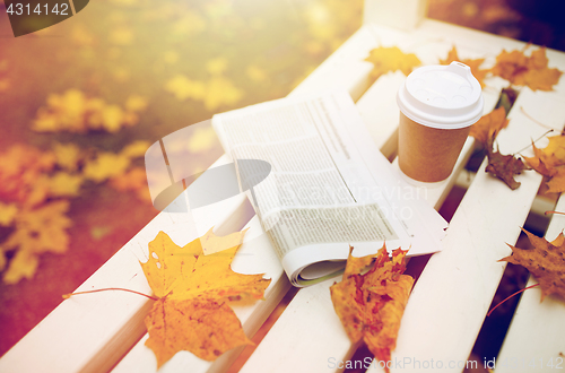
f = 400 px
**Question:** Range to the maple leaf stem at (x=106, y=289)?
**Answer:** 42.4cm

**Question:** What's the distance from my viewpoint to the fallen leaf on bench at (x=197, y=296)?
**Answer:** 40.2cm

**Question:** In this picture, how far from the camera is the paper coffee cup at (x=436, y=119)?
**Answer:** 38.7cm

